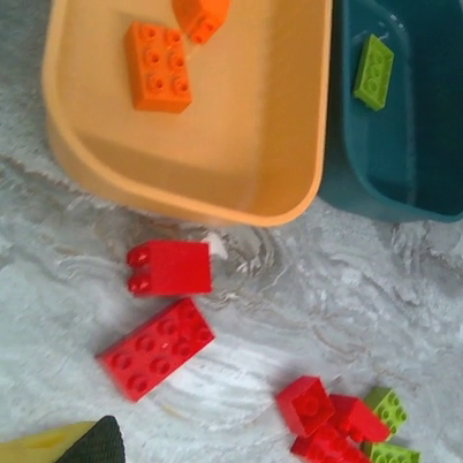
depth order the green brick located at (376, 60) vs the orange brick located at (199, 17) - farther ... the green brick
the orange lego located at (153, 46) breadth ... 3.5 cm
depth reading for the orange lego located at (153, 46) ... 27.9 cm
